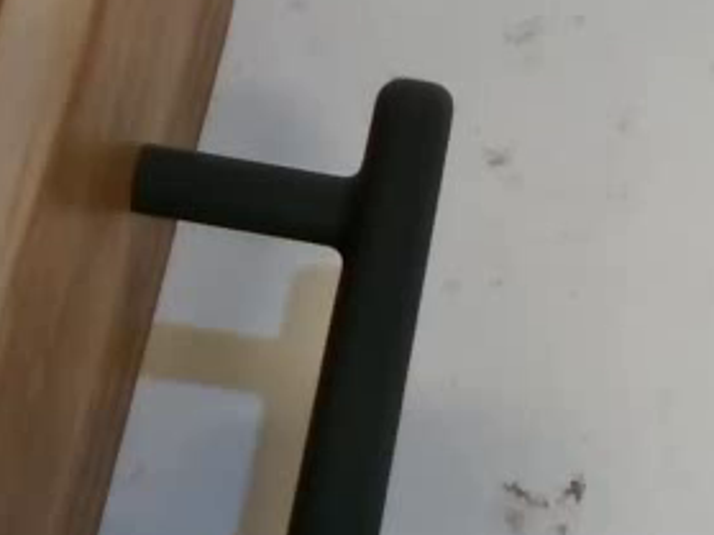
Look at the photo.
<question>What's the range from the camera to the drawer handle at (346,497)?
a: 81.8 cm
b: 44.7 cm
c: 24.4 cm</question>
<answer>c</answer>
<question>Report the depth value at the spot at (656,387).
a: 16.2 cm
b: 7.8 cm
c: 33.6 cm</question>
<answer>c</answer>
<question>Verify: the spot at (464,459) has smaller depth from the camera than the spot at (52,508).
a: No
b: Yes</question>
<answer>a</answer>
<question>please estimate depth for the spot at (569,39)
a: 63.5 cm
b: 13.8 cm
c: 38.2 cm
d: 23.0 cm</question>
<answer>c</answer>
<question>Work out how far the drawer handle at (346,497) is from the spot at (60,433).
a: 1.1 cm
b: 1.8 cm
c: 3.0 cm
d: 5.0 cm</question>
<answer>d</answer>
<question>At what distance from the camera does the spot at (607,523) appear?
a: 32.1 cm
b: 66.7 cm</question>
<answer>a</answer>
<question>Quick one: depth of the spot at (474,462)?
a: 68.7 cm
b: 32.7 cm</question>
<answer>b</answer>
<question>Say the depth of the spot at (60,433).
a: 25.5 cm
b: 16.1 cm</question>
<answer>a</answer>
